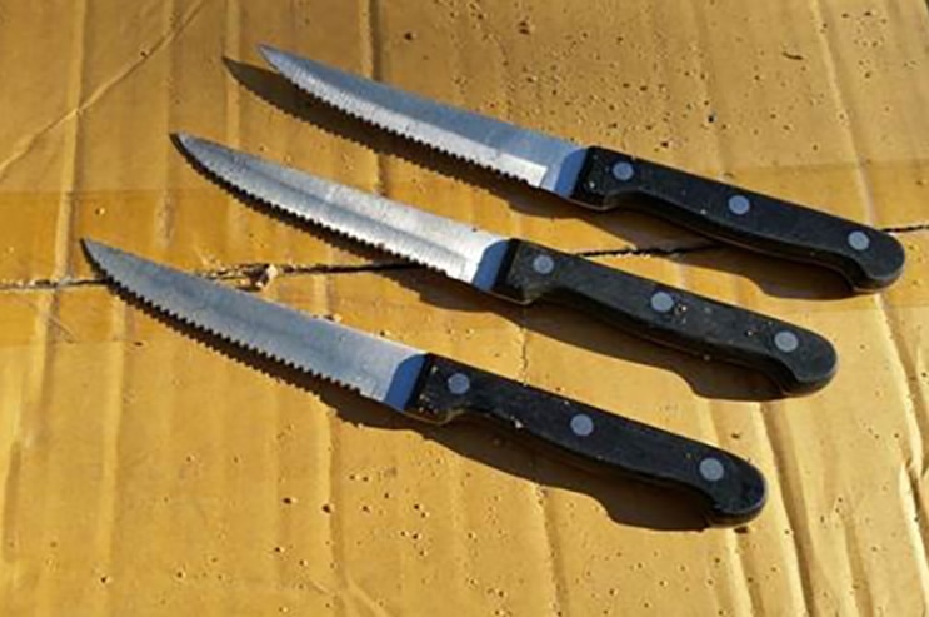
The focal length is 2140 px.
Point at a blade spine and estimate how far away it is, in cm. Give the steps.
Pixel: (233, 338)
Edges: (83, 240), (425, 356)
Apparent size = √((425 − 83)² + (356 − 240)²) = 361 px
True size ≈ 11.0 cm
Depth = focal length × true size ÷ apparent size = 2140 × 11.0 ÷ 361 = 65.2 cm
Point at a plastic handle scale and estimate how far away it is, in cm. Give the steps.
Pixel: (593, 438)
Edges: (423, 378), (763, 496)
Apparent size = √((763 − 423)² + (496 − 378)²) = 360 px
True size ≈ 10.5 cm
Depth = focal length × true size ÷ apparent size = 2140 × 10.5 ÷ 360 = 62.4 cm
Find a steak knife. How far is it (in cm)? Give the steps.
Pixel: (439, 386)
Edges: (84, 245), (764, 496)
Apparent size = √((764 − 84)² + (496 − 245)²) = 725 px
True size ≈ 21.4 cm
Depth = focal length × true size ÷ apparent size = 2140 × 21.4 ÷ 725 = 63.2 cm
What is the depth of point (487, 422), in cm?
63.3
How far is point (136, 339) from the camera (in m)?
0.652
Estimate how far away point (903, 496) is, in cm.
63.0
